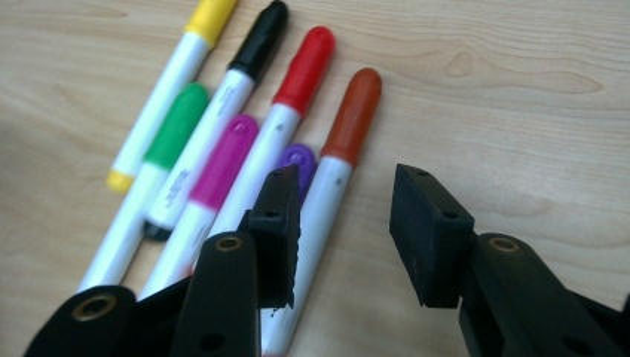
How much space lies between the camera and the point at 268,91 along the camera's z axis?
16.8cm

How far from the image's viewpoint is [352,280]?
0.136 m

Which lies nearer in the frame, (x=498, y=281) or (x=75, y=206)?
(x=498, y=281)

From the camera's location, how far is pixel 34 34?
214 mm

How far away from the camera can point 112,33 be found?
7.93 inches

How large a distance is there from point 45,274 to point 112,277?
0.051 meters

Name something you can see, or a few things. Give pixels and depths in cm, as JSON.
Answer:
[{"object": "brown-capped marker", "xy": [338, 162], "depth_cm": 13.5}]

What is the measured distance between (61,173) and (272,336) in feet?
0.499

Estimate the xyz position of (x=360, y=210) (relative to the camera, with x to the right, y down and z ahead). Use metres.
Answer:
(0.021, 0.014, 0.143)

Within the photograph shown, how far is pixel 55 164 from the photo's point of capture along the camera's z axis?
18.2 cm

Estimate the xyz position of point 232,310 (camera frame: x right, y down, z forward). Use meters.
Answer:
(-0.014, 0.022, 0.054)

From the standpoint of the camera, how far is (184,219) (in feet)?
0.465

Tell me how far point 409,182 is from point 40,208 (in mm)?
197

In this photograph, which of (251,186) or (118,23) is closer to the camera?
(251,186)

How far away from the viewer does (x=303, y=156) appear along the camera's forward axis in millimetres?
140

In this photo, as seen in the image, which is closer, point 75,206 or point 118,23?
point 75,206

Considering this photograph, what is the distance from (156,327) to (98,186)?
14.1 cm

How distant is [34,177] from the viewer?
18.2 centimetres
